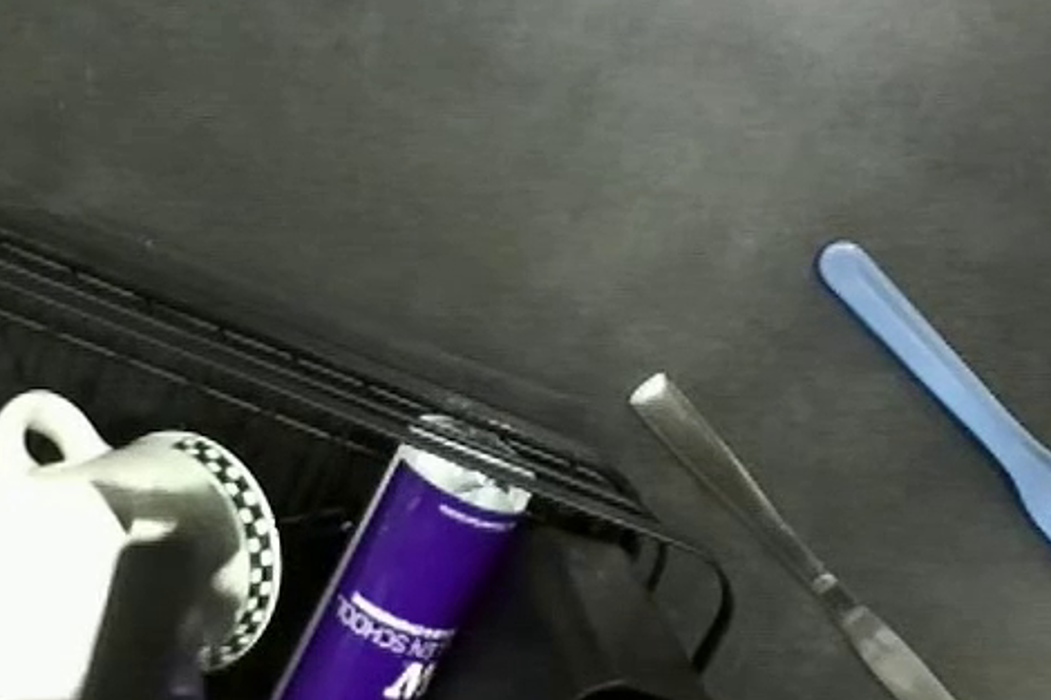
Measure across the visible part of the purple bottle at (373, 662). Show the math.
Physical size ≈ 4.5 cm
Edges: (309, 628), (423, 689)
Size in the image = √((423 - 309)² + (689 - 628)²) = 129 px
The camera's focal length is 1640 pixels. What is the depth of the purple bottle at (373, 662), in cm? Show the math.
Distance = focal length · physical size / size in the image = 1640 · 4.5 / 129 = 57.2 cm
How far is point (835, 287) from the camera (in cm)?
61.2
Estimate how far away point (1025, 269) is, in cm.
61.2
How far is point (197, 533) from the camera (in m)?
0.530
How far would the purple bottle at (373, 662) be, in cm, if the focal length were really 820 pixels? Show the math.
Distance = focal length · physical size / size in the image = 820 · 4.5 / 129 = 28.6 cm
